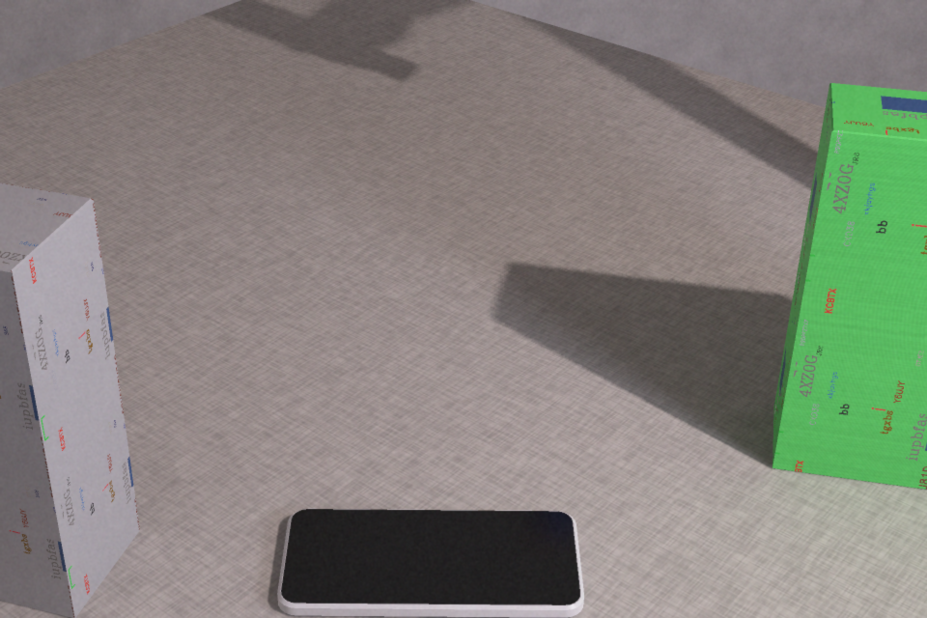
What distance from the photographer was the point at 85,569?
695 mm

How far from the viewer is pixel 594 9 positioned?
3.01m

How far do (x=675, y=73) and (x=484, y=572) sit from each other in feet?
2.24

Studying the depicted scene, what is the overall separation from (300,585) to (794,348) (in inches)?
11.40

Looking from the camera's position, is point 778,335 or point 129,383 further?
point 778,335

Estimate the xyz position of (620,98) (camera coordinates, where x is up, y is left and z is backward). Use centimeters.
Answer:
(18.3, -13.7, -122.7)

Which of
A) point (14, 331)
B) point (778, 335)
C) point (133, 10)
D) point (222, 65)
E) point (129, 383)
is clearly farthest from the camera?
point (133, 10)

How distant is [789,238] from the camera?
1027 mm

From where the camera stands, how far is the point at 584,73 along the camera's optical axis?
127.2 centimetres

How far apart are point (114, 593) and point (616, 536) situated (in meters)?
0.26

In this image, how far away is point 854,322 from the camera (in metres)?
0.74

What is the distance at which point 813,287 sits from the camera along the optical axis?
2.411ft

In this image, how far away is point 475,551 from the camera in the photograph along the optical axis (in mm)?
728

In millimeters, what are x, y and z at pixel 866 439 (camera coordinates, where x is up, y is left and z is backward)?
(-72, -223, -779)

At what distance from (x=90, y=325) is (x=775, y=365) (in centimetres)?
43.9

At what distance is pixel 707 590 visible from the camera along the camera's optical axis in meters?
0.72

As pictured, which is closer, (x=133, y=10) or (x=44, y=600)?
(x=44, y=600)

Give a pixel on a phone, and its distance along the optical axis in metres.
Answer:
(431, 563), 0.720 metres
